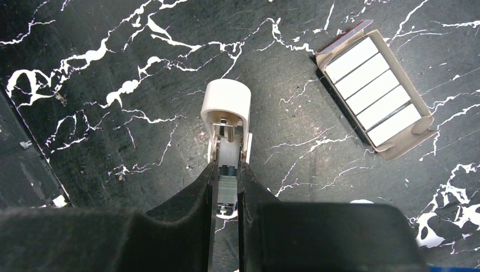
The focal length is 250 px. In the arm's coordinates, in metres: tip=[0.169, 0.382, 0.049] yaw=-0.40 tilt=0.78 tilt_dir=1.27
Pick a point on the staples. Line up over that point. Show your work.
Staples: at (371, 90)
Going straight down, the gripper lands at: (229, 164)
Error right in the picture ~ 0.094 m
Error up in the picture ~ 0.047 m
Picture right, in the arm's axes = (cos(yaw), sin(yaw)) = (cos(-0.40), sin(-0.40)) = (0.921, -0.389)
Picture up, in the arm's axes = (-sin(yaw), cos(yaw)) = (0.389, 0.921)
Move = error right * picture right + error up * picture up = 0.094 * (0.921, -0.389) + 0.047 * (0.389, 0.921) = (0.105, 0.007) m
Target = tip + move = (0.169, 0.382) + (0.105, 0.007) = (0.274, 0.389) m
Distance to move = sqrt(0.105**2 + 0.007**2) = 0.105 m
Lined up before moving (within 0.02 m)? 0.105 >= 0.02, so no
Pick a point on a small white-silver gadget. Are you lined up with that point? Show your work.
Small white-silver gadget: at (226, 105)
Going straight down, the gripper lands at: (229, 164)
Error right in the picture ~ 0.006 m
Error up in the picture ~ 0.035 m
Picture right, in the arm's axes = (cos(yaw), sin(yaw)) = (cos(-0.40), sin(-0.40)) = (0.921, -0.389)
Picture up, in the arm's axes = (-sin(yaw), cos(yaw)) = (0.389, 0.921)
Move = error right * picture right + error up * picture up = 0.006 * (0.921, -0.389) + 0.035 * (0.389, 0.921) = (0.019, 0.030) m
Target = tip + move = (0.169, 0.382) + (0.019, 0.030) = (0.188, 0.412) m
Distance to move = sqrt(0.019**2 + 0.030**2) = 0.036 m
Lined up (within 0.02 m)? 0.036 >= 0.02, so no
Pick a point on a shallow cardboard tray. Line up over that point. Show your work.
Shallow cardboard tray: at (421, 126)
Going straight down, the gripper lands at: (229, 164)
Error right in the picture ~ 0.127 m
Error up in the picture ~ 0.023 m
Picture right, in the arm's axes = (cos(yaw), sin(yaw)) = (cos(-0.40), sin(-0.40)) = (0.921, -0.389)
Picture up, in the arm's axes = (-sin(yaw), cos(yaw)) = (0.389, 0.921)
Move = error right * picture right + error up * picture up = 0.127 * (0.921, -0.389) + 0.023 * (0.389, 0.921) = (0.126, -0.028) m
Target = tip + move = (0.169, 0.382) + (0.126, -0.028) = (0.295, 0.354) m
Distance to move = sqrt(0.126**2 + (-0.028)**2) = 0.129 m
Lined up before moving (within 0.02 m)? 0.129 >= 0.02, so no
